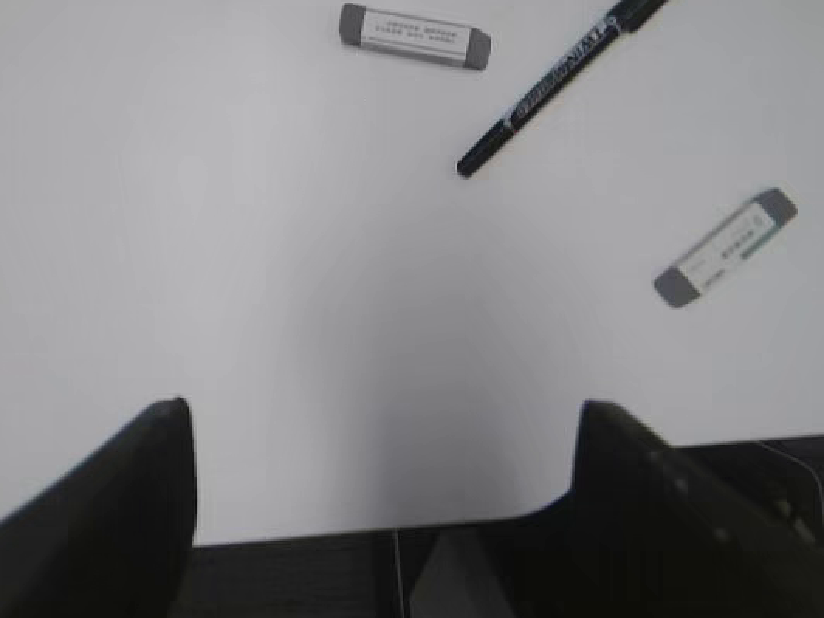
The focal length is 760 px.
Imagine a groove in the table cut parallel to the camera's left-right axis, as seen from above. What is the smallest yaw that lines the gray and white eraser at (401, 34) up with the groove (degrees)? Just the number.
11
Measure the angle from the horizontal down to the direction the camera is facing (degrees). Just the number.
85
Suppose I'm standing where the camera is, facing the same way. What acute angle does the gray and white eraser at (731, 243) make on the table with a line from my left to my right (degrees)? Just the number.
40
